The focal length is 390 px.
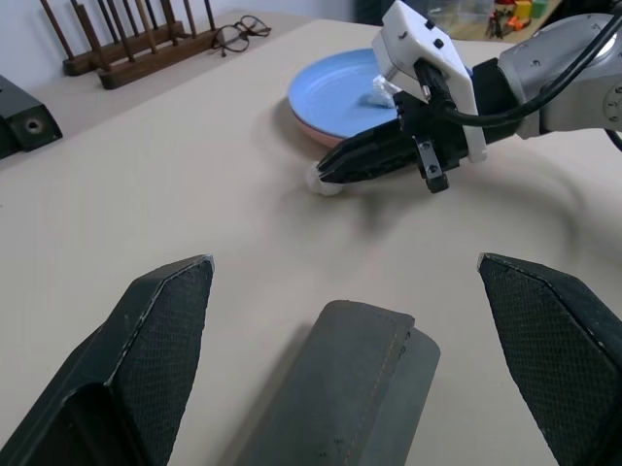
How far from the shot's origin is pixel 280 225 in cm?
28.8

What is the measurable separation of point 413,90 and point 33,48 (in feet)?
1.825

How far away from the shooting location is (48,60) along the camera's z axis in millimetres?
537

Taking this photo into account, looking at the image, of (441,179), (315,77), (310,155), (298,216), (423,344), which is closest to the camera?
(423,344)

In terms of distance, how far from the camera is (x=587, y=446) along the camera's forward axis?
63 mm

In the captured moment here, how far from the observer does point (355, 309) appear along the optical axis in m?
0.197

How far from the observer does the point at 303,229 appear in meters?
0.282

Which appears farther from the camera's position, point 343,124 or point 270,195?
point 343,124

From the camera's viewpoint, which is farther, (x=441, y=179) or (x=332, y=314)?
(x=441, y=179)

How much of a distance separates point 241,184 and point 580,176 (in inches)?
11.03

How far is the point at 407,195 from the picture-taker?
0.303 meters

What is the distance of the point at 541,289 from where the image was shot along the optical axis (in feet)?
0.249

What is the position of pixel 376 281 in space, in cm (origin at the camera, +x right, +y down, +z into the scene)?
(4.1, 2.9, 24.4)

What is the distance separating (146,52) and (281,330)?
0.565 metres

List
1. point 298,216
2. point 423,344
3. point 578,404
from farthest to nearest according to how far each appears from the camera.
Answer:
1. point 298,216
2. point 423,344
3. point 578,404

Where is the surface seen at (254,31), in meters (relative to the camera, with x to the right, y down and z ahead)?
(-0.097, -0.345, 0.641)

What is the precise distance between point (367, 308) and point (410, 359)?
3.3 cm

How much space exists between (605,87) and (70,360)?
0.289 metres

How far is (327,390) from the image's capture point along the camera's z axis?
6.57 inches

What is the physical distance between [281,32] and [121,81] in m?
0.277

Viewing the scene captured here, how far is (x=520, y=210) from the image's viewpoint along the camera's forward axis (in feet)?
0.933

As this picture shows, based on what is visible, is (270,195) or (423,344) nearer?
(423,344)

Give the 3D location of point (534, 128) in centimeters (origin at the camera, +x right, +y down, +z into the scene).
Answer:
(15.3, -7.4, 26.3)
